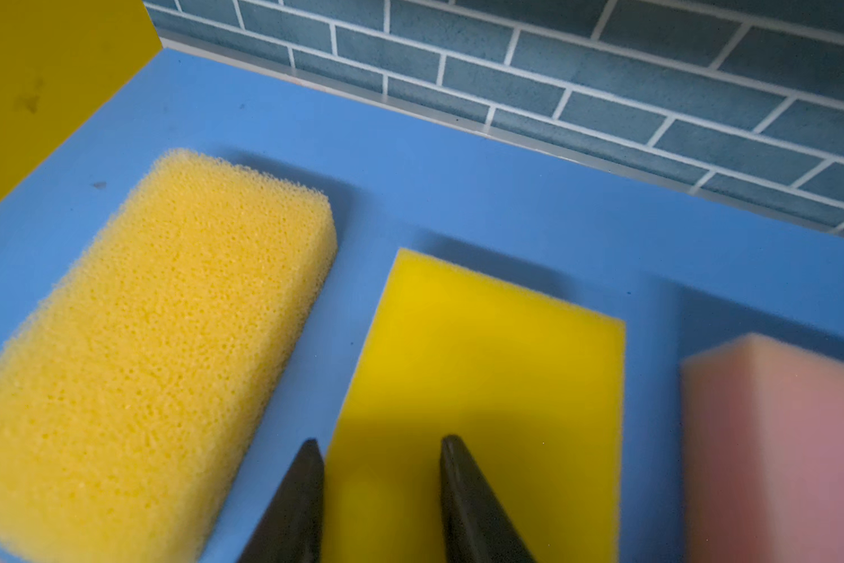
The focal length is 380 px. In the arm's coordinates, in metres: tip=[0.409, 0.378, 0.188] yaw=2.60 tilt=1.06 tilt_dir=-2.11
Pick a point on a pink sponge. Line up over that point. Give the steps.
Pink sponge: pixel (793, 443)
Where the gripper would land: (373, 458)
Error right in the image ≈ 0.108 m
Error up in the image ≈ 0.002 m
Image right, in the arm's axes = (cos(yaw), sin(yaw)) = (cos(2.60), sin(2.60)) = (-0.857, 0.516)
Image up, in the arm's axes = (-sin(yaw), cos(yaw)) = (-0.516, -0.857)
Move = error right × image right + error up × image up = 0.108 × (-0.857, 0.516) + 0.002 × (-0.516, -0.857) = (-0.094, 0.054) m
Target = tip + move = (0.409, 0.378) + (-0.094, 0.054) = (0.315, 0.432) m
Distance to move = √((-0.094)² + 0.054²) = 0.108 m
Lined up to begin with (within 0.02 m)? 0.108 ≥ 0.02, so no
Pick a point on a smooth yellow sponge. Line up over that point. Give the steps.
Smooth yellow sponge: pixel (488, 354)
Where the gripper would land: (373, 458)
Error right in the image ≈ 0.031 m
Error up in the image ≈ 0.022 m
Image right, in the arm's axes = (cos(yaw), sin(yaw)) = (cos(2.60), sin(2.60)) = (-0.857, 0.516)
Image up, in the arm's axes = (-sin(yaw), cos(yaw)) = (-0.516, -0.857)
Move = error right × image right + error up × image up = 0.031 × (-0.857, 0.516) + 0.022 × (-0.516, -0.857) = (-0.038, -0.003) m
Target = tip + move = (0.409, 0.378) + (-0.038, -0.003) = (0.371, 0.375) m
Distance to move = √((-0.038)² + (-0.003)²) = 0.038 m
Lined up to begin with (within 0.02 m)? 0.038 ≥ 0.02, so no
